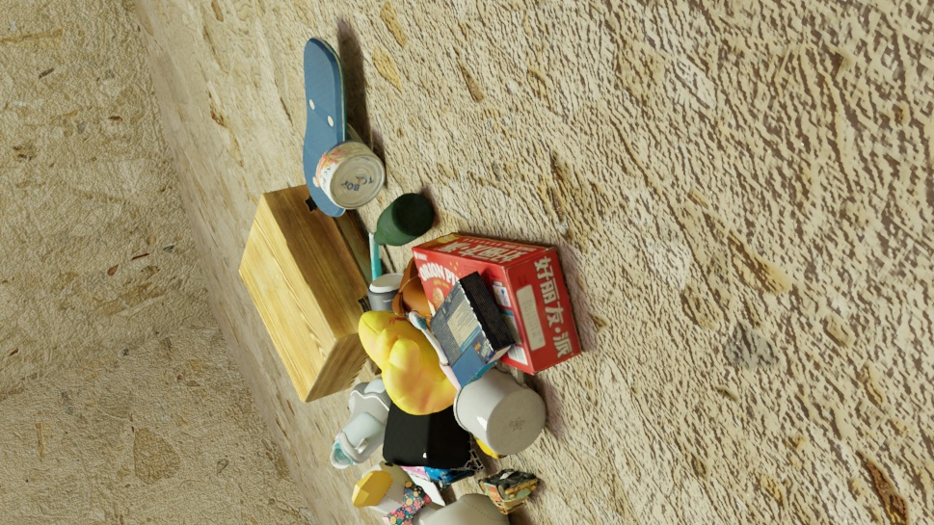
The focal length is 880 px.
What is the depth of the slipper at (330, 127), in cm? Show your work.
Edges: (325, 42), (325, 214)
Actual span parallel to the image plane ≈ 23.9 cm
Apparent span = 214 − 42 = 172 px
Depth = focal length × actual span / apparent span = 880 × 23.9 / 172 = 122.3 cm
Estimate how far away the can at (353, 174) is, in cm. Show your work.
Edges: (330, 150), (371, 200)
Actual span parallel to the image plane ≈ 8.7 cm
Apparent span = √((371 − 330)² + (200 − 150)²) = 65 px
Depth = focal length × actual span / apparent span = 880 × 8.7 / 65 = 117.8 cm
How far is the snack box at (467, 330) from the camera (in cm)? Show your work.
Edges: (450, 289), (492, 367)
Actual span parallel to the image plane ≈ 9.0 cm
Apparent span = √((492 − 450)² + (367 − 289)²) = 89 px
Depth = focal length × actual span / apparent span = 880 × 9.0 / 89 = 89.0 cm
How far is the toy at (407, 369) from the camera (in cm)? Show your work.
Edges: (376, 310), (430, 414)
Actual span parallel to the image plane ≈ 15.1 cm
Apparent span = √((430 − 376)² + (414 − 310)²) = 117 px
Depth = focal length × actual span / apparent span = 880 × 15.1 / 117 = 113.6 cm
